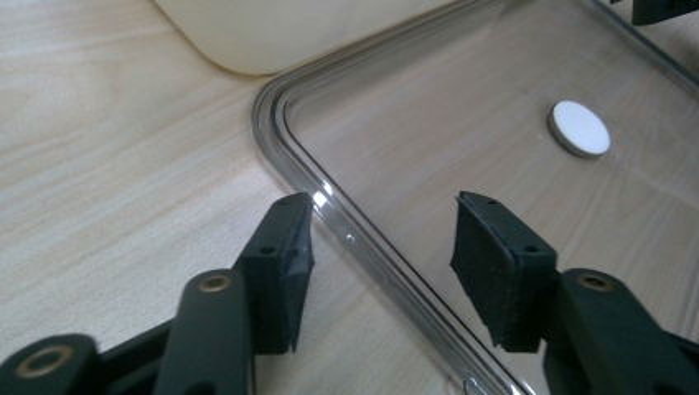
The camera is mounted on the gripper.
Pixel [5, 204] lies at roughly 10.3 cm from the camera.
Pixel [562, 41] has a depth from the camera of 24.8 cm.
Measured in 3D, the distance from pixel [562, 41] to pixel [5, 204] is 30.9 cm.
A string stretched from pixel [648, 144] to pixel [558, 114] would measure 7.6 cm.
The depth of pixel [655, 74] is 26.7 cm.
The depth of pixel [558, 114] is 19.3 cm.
